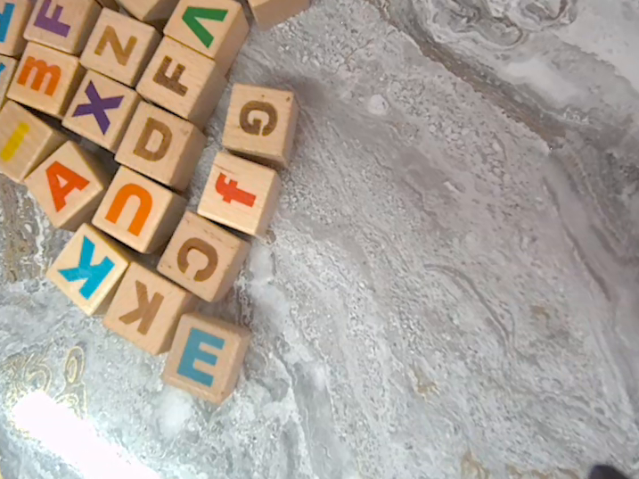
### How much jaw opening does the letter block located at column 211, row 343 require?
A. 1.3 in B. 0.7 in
A

